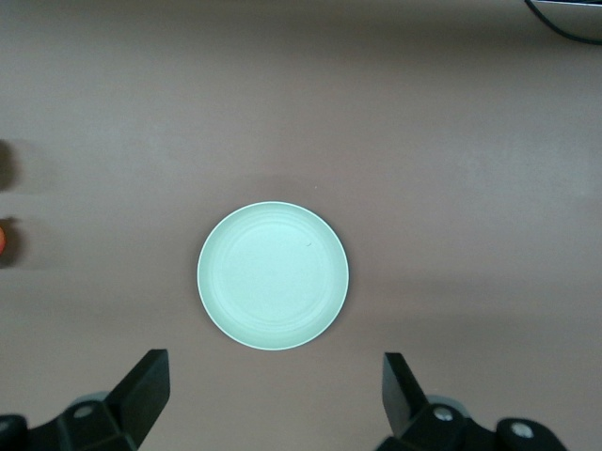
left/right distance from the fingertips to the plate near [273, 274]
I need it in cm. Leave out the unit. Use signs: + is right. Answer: -3.2
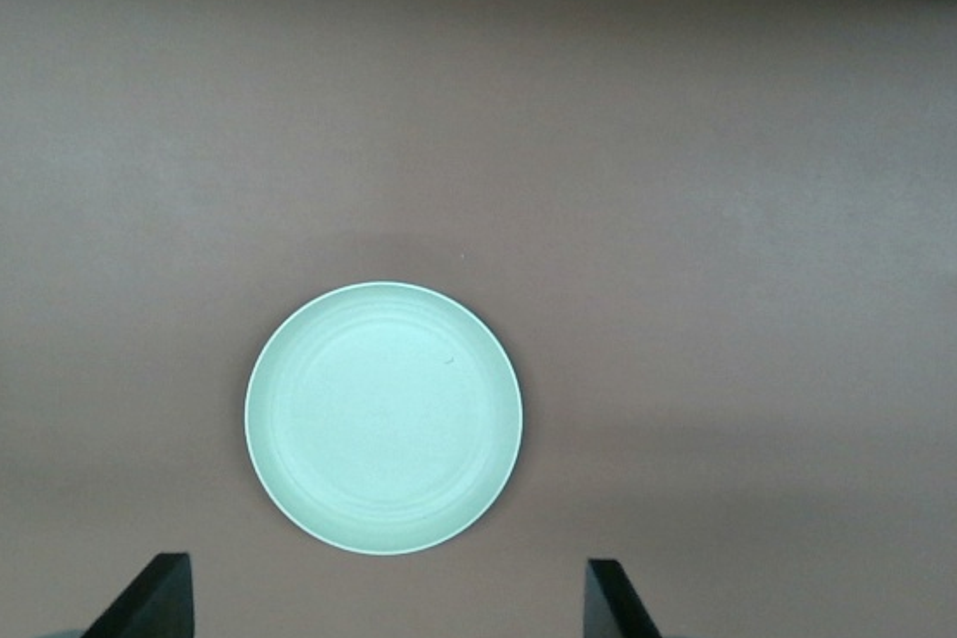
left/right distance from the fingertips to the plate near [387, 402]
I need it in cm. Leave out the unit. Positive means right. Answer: -2.9
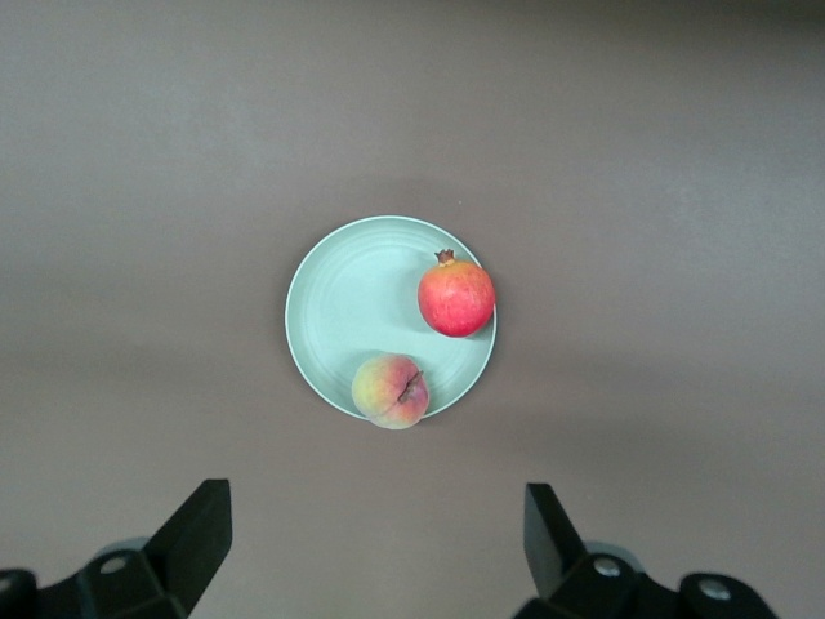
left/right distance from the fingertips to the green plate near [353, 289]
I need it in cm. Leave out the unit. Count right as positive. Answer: -5.3
